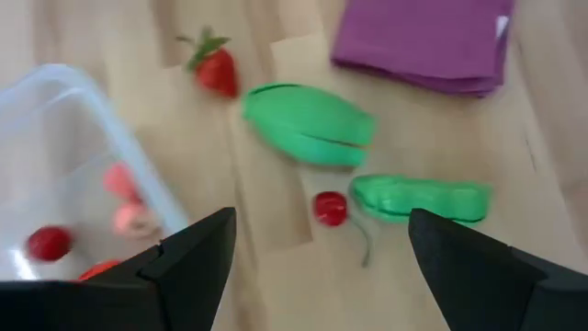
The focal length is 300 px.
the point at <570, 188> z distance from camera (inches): 8
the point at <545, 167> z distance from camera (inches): 8
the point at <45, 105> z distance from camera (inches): 9
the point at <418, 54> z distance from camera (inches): 8
